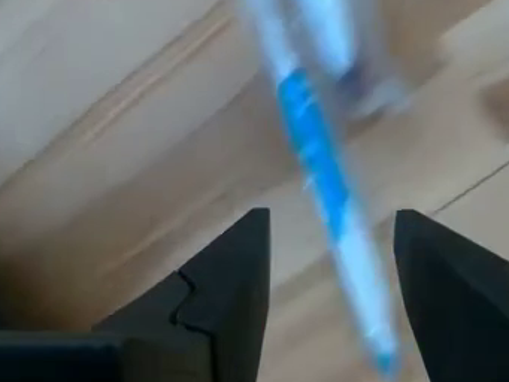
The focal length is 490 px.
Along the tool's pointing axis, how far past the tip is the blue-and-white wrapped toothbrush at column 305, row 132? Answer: Something like 6.6cm.
